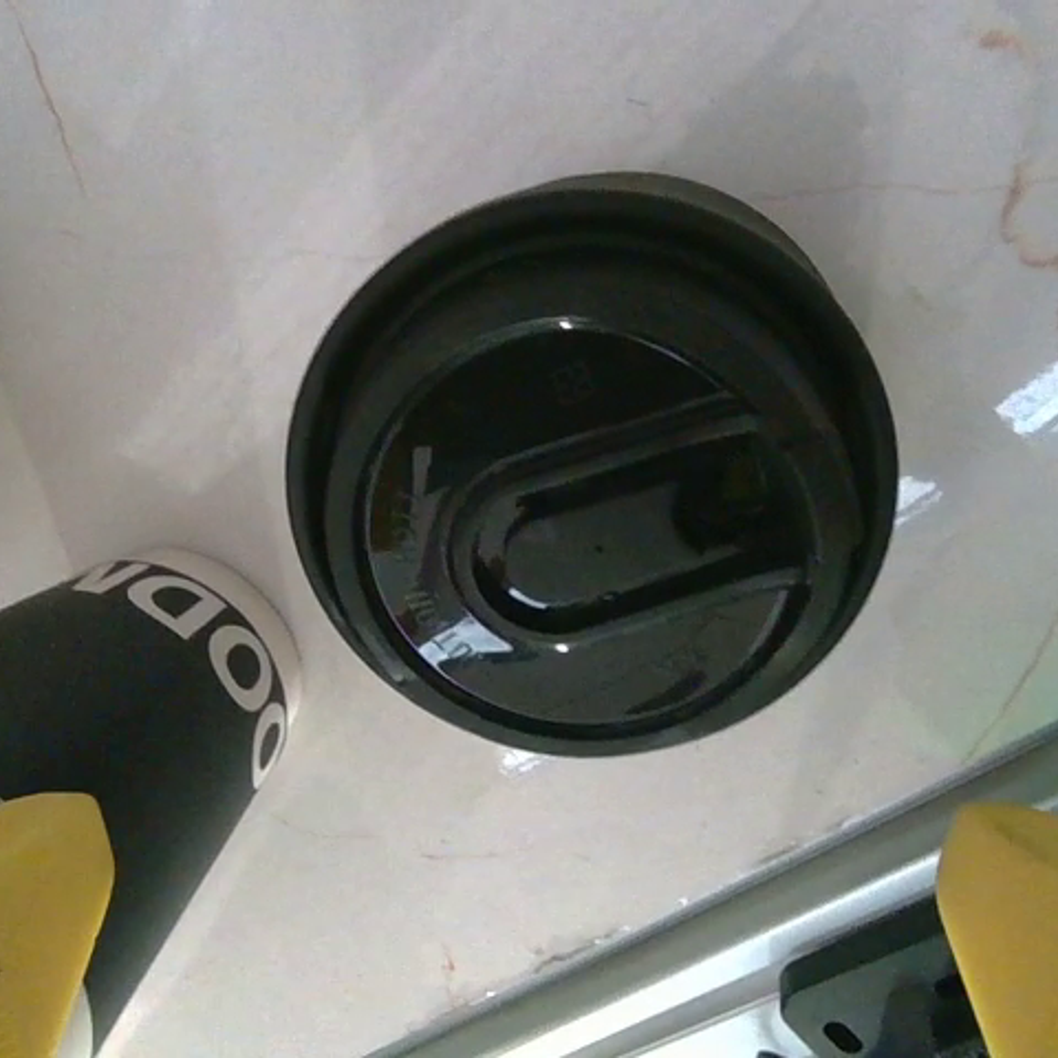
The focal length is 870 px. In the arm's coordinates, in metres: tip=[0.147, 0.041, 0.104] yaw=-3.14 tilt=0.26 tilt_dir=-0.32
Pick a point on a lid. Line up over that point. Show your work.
Lid: at (591, 519)
Going straight down, the gripper lands at: (581, 677)
Offset right in the picture ≈ 0.001 m
Offset up in the picture ≈ 0.025 m
Picture right, in the arm's axes = (cos(yaw), sin(yaw)) = (cos(-3.14), sin(-3.14)) = (-1.000, -0.002)
Picture up, in the arm's axes = (-sin(yaw), cos(yaw)) = (0.002, -1.000)
Move = offset right · picture right + offset up · picture up = 0.001 · (-1.000, -0.002) + 0.025 · (0.002, -1.000) = (-0.001, -0.025) m
Target = tip + move = (0.147, 0.041) + (-0.001, -0.025) = (0.146, 0.016) m
Length of the move = √((-0.001)² + (-0.025)²) = 0.025 m
Lined up to begin with (within 0.02 m)? 0.025 ≥ 0.02, so no
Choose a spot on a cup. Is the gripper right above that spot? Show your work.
Cup: at (73, 739)
Going straight down, the gripper lands at: (581, 677)
Offset right in the picture ≈ -0.086 m
Offset up in the picture ≈ -0.022 m
Picture right, in the arm's axes = (cos(yaw), sin(yaw)) = (cos(-3.14), sin(-3.14)) = (-1.000, -0.002)
Picture up, in the arm's axes = (-sin(yaw), cos(yaw)) = (0.002, -1.000)
Move = offset right · picture right + offset up · picture up = -0.086 · (-1.000, -0.002) + (-0.022) · (0.002, -1.000) = (0.086, 0.022) m
Target = tip + move = (0.147, 0.041) + (0.086, 0.022) = (0.233, 0.063) m
Length of the move = √(0.086² + 0.022²) = 0.089 m
Lined up (within 0.02 m)? 0.089 ≥ 0.02, so no
